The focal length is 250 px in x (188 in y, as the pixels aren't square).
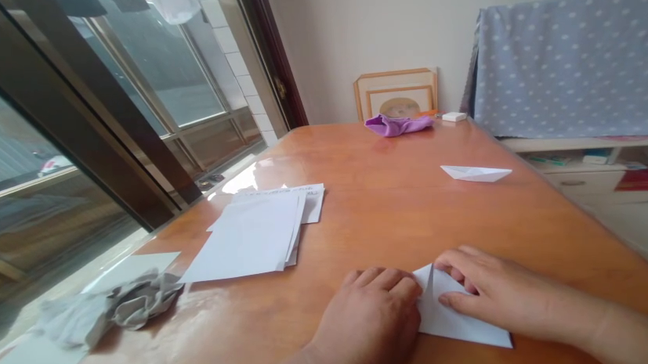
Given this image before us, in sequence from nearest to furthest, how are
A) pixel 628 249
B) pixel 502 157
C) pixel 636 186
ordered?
pixel 628 249, pixel 502 157, pixel 636 186

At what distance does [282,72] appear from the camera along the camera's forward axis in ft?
4.16

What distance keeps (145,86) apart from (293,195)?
245.1 cm

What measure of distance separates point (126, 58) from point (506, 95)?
272.8cm

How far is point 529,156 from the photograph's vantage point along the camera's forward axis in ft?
4.11

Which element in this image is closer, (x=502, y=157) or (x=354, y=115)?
(x=502, y=157)

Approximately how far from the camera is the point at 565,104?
1044 millimetres

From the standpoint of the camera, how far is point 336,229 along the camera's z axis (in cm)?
45.1

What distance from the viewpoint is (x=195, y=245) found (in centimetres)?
51.5

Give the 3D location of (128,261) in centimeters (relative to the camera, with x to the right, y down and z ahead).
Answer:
(-34.4, 18.8, 53.4)

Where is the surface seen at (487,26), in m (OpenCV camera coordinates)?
(0.673, -0.856, 0.882)

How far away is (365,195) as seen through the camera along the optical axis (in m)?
0.54

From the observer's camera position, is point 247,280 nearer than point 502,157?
Yes

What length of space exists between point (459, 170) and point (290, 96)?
1114 mm

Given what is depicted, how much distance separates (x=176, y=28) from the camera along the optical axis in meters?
2.42

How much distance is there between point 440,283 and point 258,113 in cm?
151.0

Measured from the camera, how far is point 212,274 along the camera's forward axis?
0.42m

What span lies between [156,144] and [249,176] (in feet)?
7.58

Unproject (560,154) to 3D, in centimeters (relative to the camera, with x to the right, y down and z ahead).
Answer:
(134.8, -20.8, 121.4)

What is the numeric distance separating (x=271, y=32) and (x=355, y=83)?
1.718 ft

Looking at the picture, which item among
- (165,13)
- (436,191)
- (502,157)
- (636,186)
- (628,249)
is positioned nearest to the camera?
(628,249)

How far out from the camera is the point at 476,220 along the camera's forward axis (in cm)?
39.5

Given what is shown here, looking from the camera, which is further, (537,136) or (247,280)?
(537,136)
